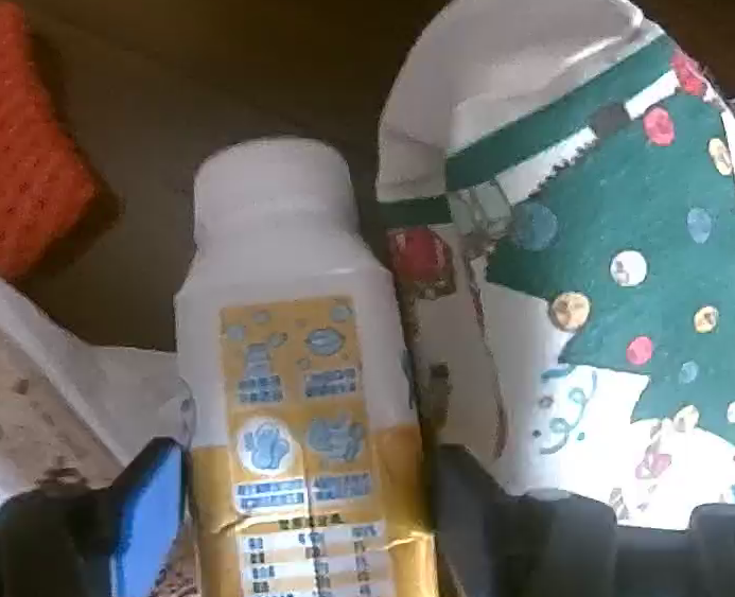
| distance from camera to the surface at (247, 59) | 21.0 cm |
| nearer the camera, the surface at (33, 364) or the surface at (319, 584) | the surface at (319, 584) |
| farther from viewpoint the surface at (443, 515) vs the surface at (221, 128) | the surface at (221, 128) |
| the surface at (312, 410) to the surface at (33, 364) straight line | 8.7 cm |
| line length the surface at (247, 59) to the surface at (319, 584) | 14.5 cm |
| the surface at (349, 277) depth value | 14.0 cm |
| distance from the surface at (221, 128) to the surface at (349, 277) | 8.9 cm |
